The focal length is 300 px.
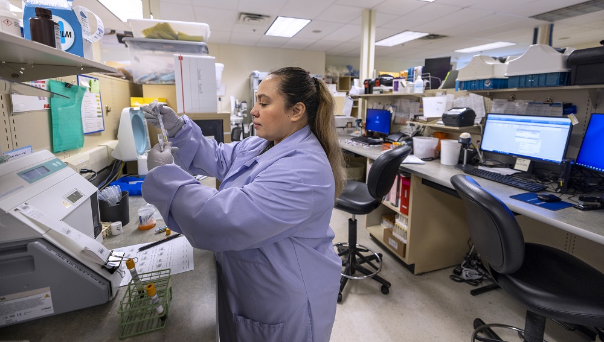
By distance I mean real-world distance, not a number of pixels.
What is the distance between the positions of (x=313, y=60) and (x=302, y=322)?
7.74 metres

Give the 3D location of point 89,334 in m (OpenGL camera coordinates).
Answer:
(-0.48, -0.37, -0.67)

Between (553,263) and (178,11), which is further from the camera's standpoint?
(178,11)

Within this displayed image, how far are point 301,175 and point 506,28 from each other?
21.7 ft

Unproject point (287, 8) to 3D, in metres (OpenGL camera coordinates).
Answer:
(-0.22, 2.38, -4.36)

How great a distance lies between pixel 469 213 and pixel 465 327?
2.69 feet

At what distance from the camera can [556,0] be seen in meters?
3.99

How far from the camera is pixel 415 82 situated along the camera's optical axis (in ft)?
9.00

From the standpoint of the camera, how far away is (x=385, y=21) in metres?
5.00

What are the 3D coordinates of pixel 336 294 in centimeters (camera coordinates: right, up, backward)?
(12, -43, -104)

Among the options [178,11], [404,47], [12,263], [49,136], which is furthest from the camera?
[404,47]

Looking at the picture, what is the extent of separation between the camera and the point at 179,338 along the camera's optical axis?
2.22ft

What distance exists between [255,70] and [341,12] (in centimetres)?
341

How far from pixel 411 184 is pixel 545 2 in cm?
398

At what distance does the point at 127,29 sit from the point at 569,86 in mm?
6420

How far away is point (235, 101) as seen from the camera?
23.5 feet

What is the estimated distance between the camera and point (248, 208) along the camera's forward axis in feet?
2.34

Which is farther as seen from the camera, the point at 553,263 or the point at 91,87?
the point at 91,87

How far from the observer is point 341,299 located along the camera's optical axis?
2.00 m

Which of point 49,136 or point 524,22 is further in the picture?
point 524,22

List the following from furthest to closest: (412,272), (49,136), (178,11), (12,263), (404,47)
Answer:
(404,47)
(178,11)
(412,272)
(49,136)
(12,263)

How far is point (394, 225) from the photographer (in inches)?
98.2

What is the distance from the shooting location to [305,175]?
0.82 metres
